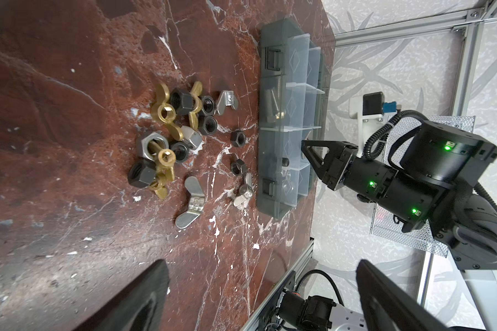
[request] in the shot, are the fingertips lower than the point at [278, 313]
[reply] No.
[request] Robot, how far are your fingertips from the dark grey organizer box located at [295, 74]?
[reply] 12.4in away.
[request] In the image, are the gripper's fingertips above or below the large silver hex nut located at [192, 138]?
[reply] The gripper's fingertips appear below the large silver hex nut located at [192, 138] in the image.
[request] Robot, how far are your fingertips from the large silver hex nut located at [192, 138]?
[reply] 5.4in away.
